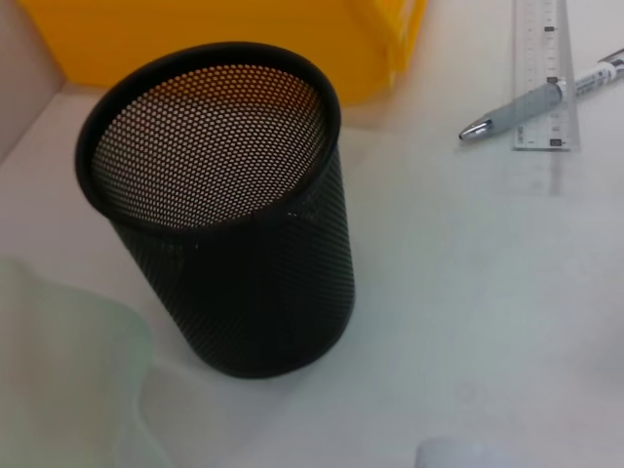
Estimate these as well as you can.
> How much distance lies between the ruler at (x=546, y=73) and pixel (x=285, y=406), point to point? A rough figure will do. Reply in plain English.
Pixel (x=285, y=406) lies at a distance from the ruler at (x=546, y=73) of about 22 cm.
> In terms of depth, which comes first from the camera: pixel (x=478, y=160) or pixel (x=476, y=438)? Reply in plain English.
Weighing pixel (x=478, y=160) against pixel (x=476, y=438) for camera distance, the nearer is pixel (x=476, y=438).
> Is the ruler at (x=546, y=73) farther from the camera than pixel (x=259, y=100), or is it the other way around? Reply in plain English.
Of the ruler at (x=546, y=73) and pixel (x=259, y=100), the more distant from the viewpoint is the ruler at (x=546, y=73).
